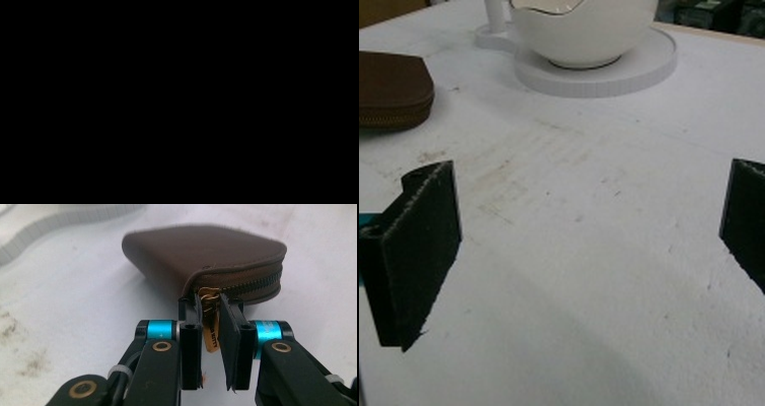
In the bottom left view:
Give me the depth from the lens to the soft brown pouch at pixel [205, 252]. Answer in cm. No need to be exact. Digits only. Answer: 15
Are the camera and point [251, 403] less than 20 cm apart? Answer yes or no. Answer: Yes
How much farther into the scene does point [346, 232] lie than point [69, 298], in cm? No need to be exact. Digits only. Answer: 5
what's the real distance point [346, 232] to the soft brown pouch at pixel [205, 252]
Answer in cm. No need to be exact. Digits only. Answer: 19
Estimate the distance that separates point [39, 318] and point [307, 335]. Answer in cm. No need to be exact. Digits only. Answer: 20
